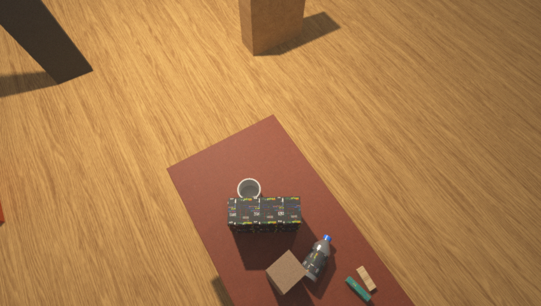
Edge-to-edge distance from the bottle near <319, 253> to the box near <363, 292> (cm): 9
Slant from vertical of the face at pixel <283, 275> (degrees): 90
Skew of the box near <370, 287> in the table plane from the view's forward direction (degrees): 30
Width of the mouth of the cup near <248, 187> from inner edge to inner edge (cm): 8
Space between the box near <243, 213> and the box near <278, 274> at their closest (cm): 10
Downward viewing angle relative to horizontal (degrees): 63
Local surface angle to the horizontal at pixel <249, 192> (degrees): 0
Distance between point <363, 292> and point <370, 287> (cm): 4
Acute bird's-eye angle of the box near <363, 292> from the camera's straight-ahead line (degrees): 46
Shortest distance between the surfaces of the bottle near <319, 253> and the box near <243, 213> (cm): 7
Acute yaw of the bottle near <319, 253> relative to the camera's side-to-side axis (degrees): 57
